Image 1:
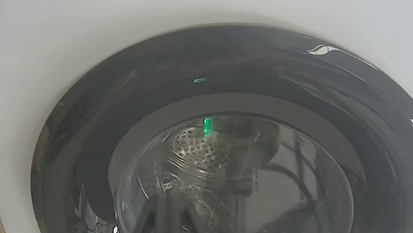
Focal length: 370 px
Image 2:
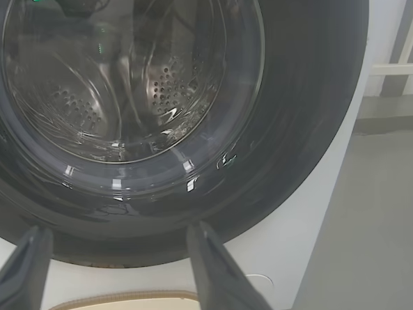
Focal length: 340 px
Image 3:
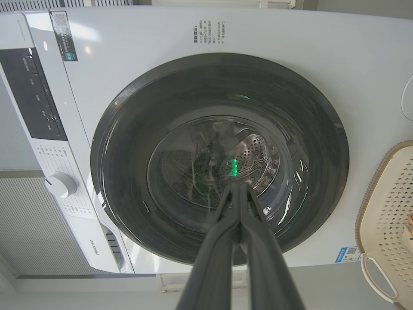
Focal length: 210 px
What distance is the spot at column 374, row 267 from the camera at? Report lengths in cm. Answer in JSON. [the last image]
{"result_cm": 39.9}

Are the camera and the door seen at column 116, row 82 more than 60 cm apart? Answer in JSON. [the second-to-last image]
{"result": false}

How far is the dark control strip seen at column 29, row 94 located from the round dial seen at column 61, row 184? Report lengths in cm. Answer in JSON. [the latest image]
{"result_cm": 16.4}

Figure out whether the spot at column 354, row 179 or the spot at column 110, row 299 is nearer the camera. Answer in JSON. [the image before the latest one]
{"result": "spot at column 110, row 299"}

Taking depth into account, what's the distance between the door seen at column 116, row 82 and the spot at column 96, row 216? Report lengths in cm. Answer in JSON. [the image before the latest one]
{"result_cm": 16.6}

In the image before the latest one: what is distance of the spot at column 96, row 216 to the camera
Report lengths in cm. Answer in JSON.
{"result_cm": 40.0}

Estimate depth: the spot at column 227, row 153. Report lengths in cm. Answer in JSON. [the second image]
{"result_cm": 44.0}

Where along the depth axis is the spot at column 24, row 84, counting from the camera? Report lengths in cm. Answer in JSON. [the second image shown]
{"result_cm": 35.6}

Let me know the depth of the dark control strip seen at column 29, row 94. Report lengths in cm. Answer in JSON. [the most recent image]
{"result_cm": 35.6}

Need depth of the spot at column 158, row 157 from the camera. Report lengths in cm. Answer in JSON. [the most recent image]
{"result_cm": 42.4}

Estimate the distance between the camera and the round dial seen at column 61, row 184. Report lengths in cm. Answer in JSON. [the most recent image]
{"result_cm": 42.4}

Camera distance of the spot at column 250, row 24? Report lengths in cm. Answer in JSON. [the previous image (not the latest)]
{"result_cm": 38.8}

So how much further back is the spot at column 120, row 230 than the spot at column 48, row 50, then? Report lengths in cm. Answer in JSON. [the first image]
{"result_cm": 10.9}

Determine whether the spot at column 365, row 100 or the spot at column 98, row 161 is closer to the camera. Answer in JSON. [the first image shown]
{"result": "spot at column 365, row 100"}

